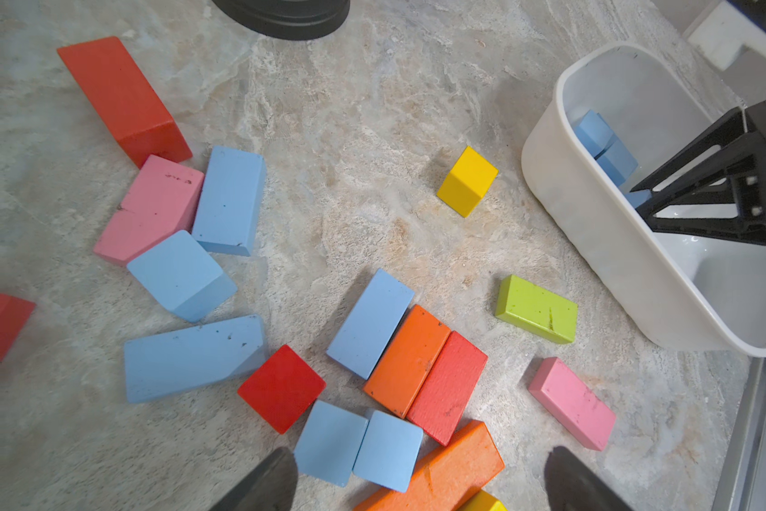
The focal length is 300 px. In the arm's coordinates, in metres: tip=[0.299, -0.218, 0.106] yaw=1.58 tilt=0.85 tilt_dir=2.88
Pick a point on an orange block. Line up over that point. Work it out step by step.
Orange block: pixel (394, 383)
Spot straight below the gripper: (386, 435)
Error right in the picture ≈ 0.006 m
Error up in the picture ≈ 0.024 m
Picture right, in the arm's axes = (cos(yaw), sin(yaw)) = (cos(1.58), sin(1.58)) = (-0.009, 1.000)
Picture up, in the arm's axes = (-sin(yaw), cos(yaw)) = (-1.000, -0.009)
Move = error right × picture right + error up × picture up = 0.006 × (-0.009, 1.000) + 0.024 × (-1.000, -0.009) = (-0.024, 0.006) m
New position = tip + move = (0.299, -0.218) + (-0.024, 0.006) = (0.275, -0.212) m
Length of the move = √((-0.024)² + 0.006²) = 0.025 m
Lined up before moving (within 0.02 m)? 0.025 ≥ 0.02, so no
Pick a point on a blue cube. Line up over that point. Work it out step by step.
Blue cube: pixel (228, 211)
Spot straight below the gripper: (386, 435)
Error right in the picture ≈ -0.093 m
Error up in the picture ≈ 0.111 m
Picture right, in the arm's axes = (cos(yaw), sin(yaw)) = (cos(1.58), sin(1.58)) = (-0.009, 1.000)
Picture up, in the arm's axes = (-sin(yaw), cos(yaw)) = (-1.000, -0.009)
Move = error right × picture right + error up × picture up = -0.093 × (-0.009, 1.000) + 0.111 × (-1.000, -0.009) = (-0.110, -0.094) m
New position = tip + move = (0.299, -0.218) + (-0.110, -0.094) = (0.189, -0.312) m
Length of the move = √((-0.110)² + (-0.094)²) = 0.145 m
Lined up before moving (within 0.02 m)? 0.145 ≥ 0.02, so no
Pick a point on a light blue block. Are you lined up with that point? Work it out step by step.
Light blue block: pixel (173, 362)
Spot straight below the gripper: (386, 435)
Error right in the picture ≈ -0.103 m
Error up in the picture ≈ 0.032 m
Picture right, in the arm's axes = (cos(yaw), sin(yaw)) = (cos(1.58), sin(1.58)) = (-0.009, 1.000)
Picture up, in the arm's axes = (-sin(yaw), cos(yaw)) = (-1.000, -0.009)
Move = error right × picture right + error up × picture up = -0.103 × (-0.009, 1.000) + 0.032 × (-1.000, -0.009) = (-0.031, -0.103) m
New position = tip + move = (0.299, -0.218) + (-0.031, -0.103) = (0.268, -0.321) m
Length of the move = √((-0.031)² + (-0.103)²) = 0.108 m
Lined up (within 0.02 m)? 0.108 ≥ 0.02, so no
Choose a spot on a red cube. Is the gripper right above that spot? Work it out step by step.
Red cube: pixel (285, 385)
Spot straight below the gripper: (386, 435)
Error right in the picture ≈ -0.050 m
Error up in the picture ≈ 0.022 m
Picture right, in the arm's axes = (cos(yaw), sin(yaw)) = (cos(1.58), sin(1.58)) = (-0.009, 1.000)
Picture up, in the arm's axes = (-sin(yaw), cos(yaw)) = (-1.000, -0.009)
Move = error right × picture right + error up × picture up = -0.050 × (-0.009, 1.000) + 0.022 × (-1.000, -0.009) = (-0.022, -0.050) m
New position = tip + move = (0.299, -0.218) + (-0.022, -0.050) = (0.277, -0.268) m
Length of the move = √((-0.022)² + (-0.050)²) = 0.055 m
Lined up (within 0.02 m)? 0.055 ≥ 0.02, so no
